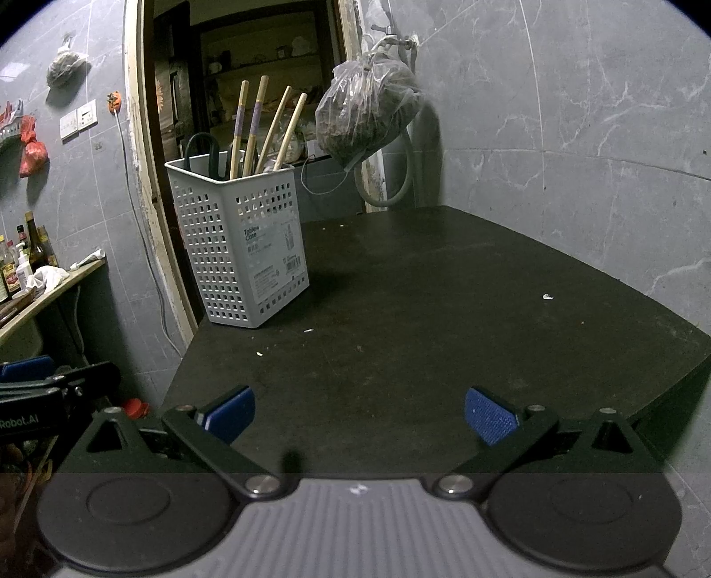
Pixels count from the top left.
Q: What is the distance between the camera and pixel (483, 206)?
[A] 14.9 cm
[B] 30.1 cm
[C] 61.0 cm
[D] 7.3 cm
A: [C]
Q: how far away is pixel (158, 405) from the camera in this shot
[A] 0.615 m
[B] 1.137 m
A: [B]
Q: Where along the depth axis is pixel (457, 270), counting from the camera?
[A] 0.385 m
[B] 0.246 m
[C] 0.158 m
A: [A]
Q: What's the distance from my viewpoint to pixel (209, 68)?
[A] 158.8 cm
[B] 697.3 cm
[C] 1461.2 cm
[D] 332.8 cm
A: [A]
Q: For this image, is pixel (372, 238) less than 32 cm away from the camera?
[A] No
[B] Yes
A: [A]
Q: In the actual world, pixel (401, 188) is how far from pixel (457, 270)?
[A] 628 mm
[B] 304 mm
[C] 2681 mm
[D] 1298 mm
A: [A]
